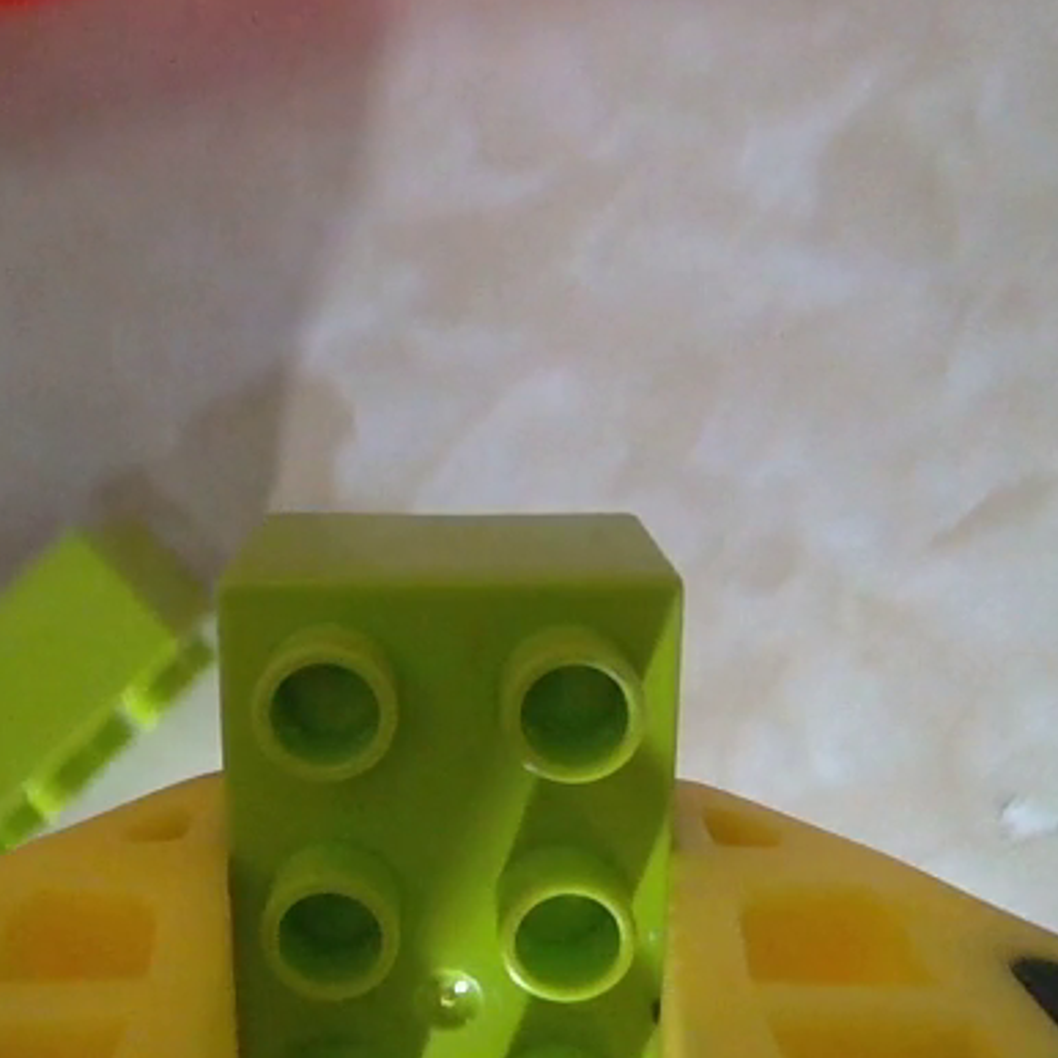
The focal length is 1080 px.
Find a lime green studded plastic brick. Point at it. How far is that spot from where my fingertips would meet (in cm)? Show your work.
Where the fingertips would meet: pixel (446, 840), depth ≈ 9.4 cm
Lime green studded plastic brick: pixel (450, 686), depth ≈ 7.0 cm
Ahead = object depth − fingertip depth = 7.0 − 9.4 = -2.4 cm
Right of the fingertips ≈ 0.0 cm
Down from the fingertips ≈ -1.9 cm
Distance = √(ahead² + right² + down²) = √((-2.4)² + 0.0² + (-1.9)²) = 3.1 cm
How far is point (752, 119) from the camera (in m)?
0.164
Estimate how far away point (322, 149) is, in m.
0.161
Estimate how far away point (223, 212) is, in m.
0.160
